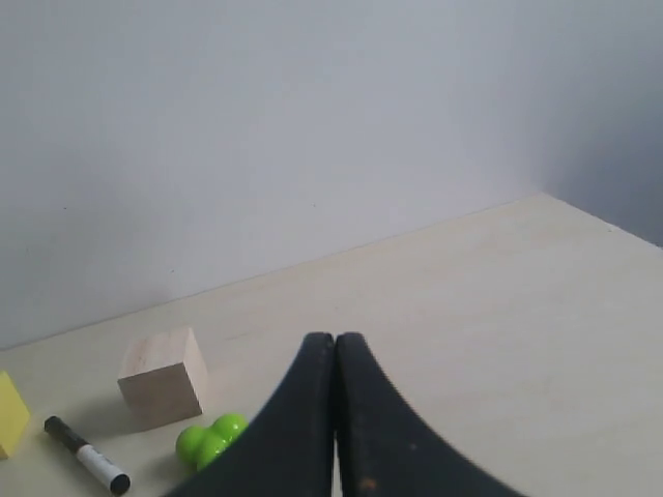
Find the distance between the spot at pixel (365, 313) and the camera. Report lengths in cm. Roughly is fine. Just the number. 57
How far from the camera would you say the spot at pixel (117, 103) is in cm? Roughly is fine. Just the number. 60
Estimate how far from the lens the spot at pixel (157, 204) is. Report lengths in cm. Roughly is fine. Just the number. 66
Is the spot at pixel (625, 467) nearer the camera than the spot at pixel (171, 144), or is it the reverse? spot at pixel (625, 467)
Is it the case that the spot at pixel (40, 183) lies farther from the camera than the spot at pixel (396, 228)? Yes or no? no
